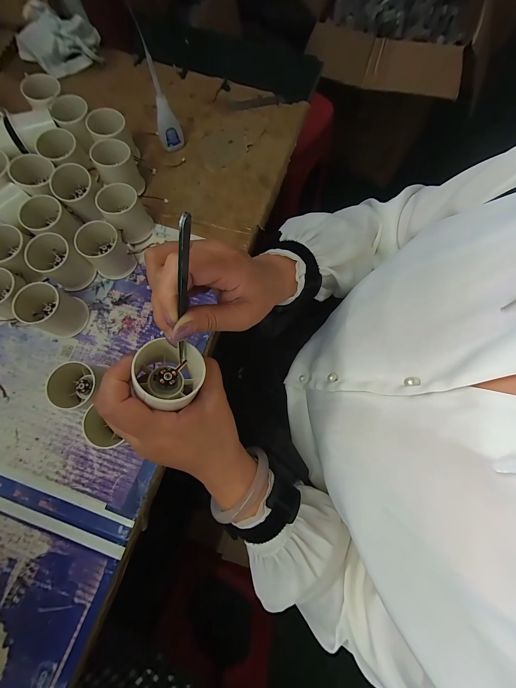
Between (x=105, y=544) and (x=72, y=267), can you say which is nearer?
(x=105, y=544)

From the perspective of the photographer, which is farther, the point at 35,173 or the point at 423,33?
the point at 423,33

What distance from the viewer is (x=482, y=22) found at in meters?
0.79

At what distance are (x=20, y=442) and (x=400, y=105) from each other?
141.8cm

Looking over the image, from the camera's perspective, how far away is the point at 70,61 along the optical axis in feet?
1.37

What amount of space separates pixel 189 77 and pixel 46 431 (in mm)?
589

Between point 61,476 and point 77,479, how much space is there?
0.061 feet

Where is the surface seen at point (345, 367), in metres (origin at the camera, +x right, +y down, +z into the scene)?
(0.082, 0.022, 0.234)

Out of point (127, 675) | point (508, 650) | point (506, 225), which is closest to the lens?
point (508, 650)

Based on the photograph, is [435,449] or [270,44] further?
[270,44]

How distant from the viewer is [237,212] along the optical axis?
37.0 centimetres

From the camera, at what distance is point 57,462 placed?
0.949ft

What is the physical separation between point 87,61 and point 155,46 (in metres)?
0.13

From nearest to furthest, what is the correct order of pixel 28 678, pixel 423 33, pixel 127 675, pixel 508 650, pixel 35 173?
pixel 508 650 → pixel 28 678 → pixel 35 173 → pixel 127 675 → pixel 423 33

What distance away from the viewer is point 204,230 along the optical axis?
36.1cm

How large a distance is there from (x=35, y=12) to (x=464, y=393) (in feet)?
2.52

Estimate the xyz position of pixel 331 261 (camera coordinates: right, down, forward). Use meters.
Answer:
(0.079, -0.088, 0.266)

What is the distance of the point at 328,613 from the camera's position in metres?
0.23

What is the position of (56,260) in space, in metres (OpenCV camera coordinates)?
(-0.253, -0.105, 0.313)

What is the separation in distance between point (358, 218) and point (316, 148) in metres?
1.02

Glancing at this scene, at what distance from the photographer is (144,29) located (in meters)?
0.44

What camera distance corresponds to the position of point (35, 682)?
0.797 feet

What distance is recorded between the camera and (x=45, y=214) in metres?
0.33
